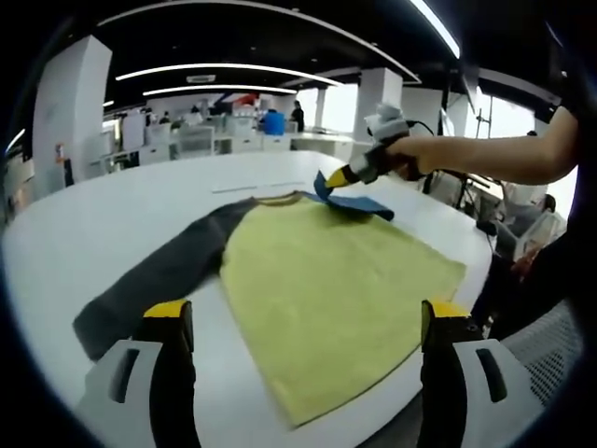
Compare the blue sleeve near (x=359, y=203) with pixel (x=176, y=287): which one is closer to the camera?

Pixel (x=176, y=287)

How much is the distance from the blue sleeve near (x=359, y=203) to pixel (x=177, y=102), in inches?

Roughly 289.9 in

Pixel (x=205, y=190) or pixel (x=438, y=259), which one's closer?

Pixel (x=438, y=259)

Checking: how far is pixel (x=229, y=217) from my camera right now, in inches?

Roughly 14.3 in

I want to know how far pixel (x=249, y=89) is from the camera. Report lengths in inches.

Roughly 223.7 in

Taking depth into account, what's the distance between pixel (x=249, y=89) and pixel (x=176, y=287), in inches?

Roughly 292.0 in

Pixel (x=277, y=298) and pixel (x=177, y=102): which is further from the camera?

Pixel (x=177, y=102)

